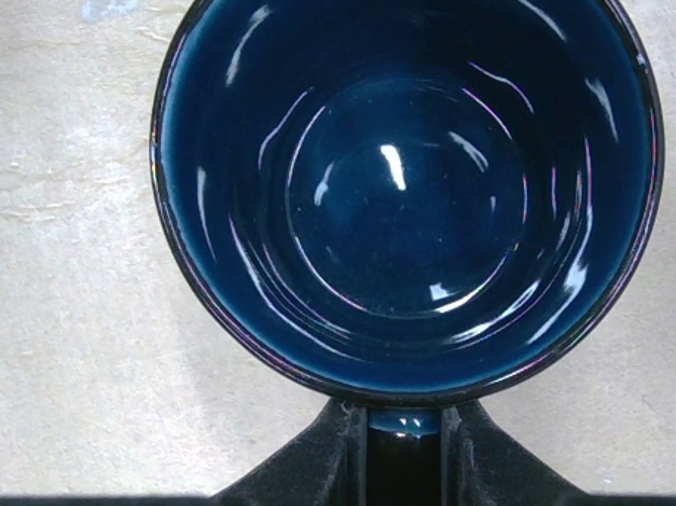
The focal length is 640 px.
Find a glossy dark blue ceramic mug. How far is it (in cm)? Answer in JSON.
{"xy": [406, 115], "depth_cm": 15.3}
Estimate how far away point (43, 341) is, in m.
0.206
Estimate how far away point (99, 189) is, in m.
0.203
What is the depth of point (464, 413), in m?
0.113
